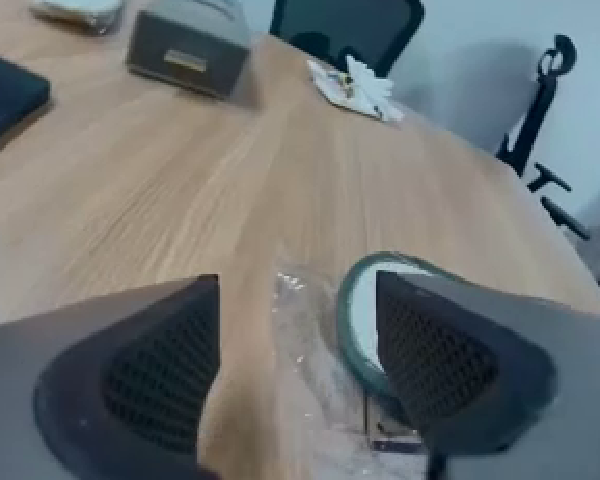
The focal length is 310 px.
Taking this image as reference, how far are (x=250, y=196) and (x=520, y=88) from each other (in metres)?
1.669

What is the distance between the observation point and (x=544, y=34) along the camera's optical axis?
1058 millimetres

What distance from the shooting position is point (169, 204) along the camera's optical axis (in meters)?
0.200

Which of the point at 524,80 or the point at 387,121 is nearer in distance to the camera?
the point at 387,121

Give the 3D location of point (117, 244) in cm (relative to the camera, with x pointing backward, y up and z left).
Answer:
(-16.6, -0.7, 10.1)

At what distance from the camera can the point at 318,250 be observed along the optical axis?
24.1 centimetres

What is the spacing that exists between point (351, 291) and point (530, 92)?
1.722 meters

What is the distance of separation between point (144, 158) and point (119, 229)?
2.62 inches

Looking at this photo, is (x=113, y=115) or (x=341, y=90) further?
(x=341, y=90)

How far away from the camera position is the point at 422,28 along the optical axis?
3.715 ft

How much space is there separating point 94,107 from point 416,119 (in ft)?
2.006

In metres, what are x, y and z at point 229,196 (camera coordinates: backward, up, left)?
(-0.232, 0.031, 0.053)

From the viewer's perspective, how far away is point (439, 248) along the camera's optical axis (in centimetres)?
31.9

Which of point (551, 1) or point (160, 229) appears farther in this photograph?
point (551, 1)

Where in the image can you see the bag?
[326,424]

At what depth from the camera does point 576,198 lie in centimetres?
163.1

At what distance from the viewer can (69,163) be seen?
17.5 centimetres

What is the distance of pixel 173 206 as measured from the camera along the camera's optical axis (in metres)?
0.201
